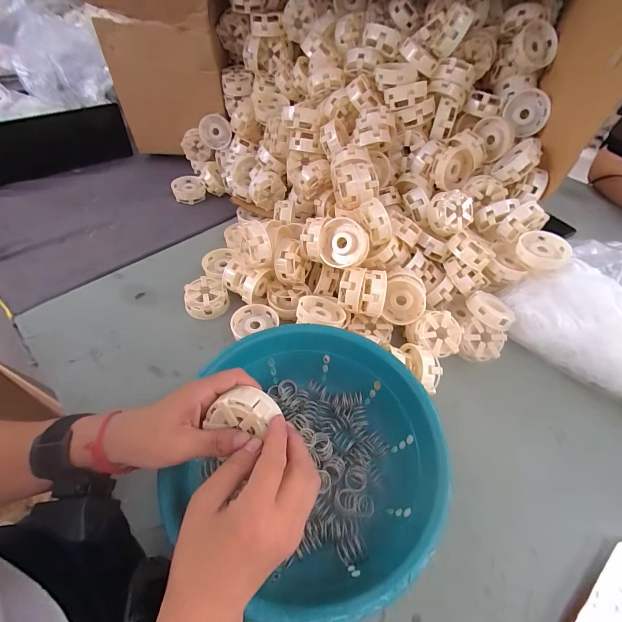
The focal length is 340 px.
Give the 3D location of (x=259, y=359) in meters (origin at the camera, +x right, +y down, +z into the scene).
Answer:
(-0.062, 0.059, 0.407)

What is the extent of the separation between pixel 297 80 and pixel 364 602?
0.744 meters

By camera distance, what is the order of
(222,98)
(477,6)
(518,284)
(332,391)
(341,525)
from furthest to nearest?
(222,98) > (477,6) > (518,284) > (332,391) > (341,525)

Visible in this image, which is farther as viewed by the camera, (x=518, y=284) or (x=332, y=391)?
(x=518, y=284)

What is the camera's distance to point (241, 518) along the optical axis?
209 millimetres

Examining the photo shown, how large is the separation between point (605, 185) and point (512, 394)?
27.86 inches

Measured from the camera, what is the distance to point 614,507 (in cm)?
37.3

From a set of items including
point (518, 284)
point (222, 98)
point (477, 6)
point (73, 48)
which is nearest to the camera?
point (518, 284)

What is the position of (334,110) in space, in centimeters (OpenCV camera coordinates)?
(3.9, -33.3, 56.3)

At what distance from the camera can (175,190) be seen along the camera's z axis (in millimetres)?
716

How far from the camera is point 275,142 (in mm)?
616

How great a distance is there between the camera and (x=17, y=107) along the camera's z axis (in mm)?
699

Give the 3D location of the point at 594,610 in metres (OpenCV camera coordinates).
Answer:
(0.261, 0.276, 0.311)

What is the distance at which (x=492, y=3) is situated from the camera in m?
0.534

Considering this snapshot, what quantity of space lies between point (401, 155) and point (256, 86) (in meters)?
0.354

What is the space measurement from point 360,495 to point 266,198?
1.647ft

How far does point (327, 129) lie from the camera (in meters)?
0.542

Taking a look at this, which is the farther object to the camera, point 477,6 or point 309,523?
point 477,6

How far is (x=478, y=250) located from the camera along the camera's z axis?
481 millimetres

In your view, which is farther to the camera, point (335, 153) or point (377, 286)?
point (335, 153)

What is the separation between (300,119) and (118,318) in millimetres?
422

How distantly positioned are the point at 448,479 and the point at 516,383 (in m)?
0.249

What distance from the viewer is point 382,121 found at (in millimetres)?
534
